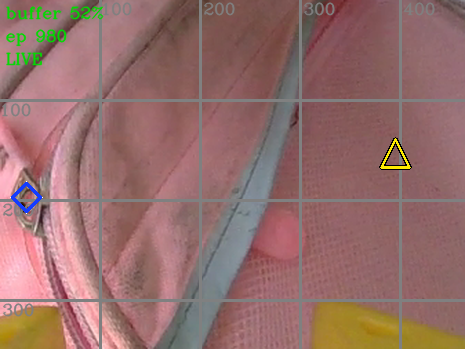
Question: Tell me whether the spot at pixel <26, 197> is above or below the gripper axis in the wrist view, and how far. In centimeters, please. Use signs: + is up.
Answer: 0.2

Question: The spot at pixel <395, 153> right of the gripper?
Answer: Yep.

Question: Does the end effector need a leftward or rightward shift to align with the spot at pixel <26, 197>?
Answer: left

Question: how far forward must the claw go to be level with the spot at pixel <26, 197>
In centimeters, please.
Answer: 3.8

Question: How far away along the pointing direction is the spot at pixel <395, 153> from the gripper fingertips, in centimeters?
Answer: 9.9

